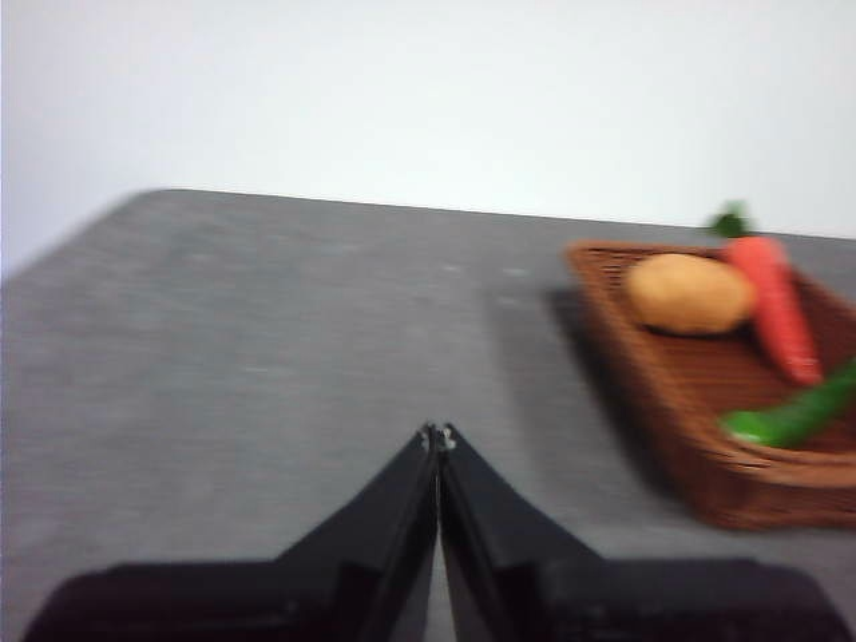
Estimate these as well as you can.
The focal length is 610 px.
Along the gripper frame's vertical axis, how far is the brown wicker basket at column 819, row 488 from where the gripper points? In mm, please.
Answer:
down: 101 mm
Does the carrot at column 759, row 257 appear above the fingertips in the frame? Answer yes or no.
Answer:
yes
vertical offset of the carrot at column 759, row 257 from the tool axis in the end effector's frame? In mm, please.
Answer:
down: 49 mm
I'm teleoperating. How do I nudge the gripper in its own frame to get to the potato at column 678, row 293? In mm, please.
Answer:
right: 180 mm / down: 68 mm / forward: 320 mm
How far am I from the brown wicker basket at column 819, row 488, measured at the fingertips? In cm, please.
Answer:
23.9 cm
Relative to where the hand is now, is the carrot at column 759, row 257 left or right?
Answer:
right
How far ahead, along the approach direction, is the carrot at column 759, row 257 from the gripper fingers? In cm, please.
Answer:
35.5 cm
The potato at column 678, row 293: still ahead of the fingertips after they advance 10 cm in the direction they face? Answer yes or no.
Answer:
yes
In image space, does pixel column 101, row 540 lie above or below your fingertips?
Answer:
below
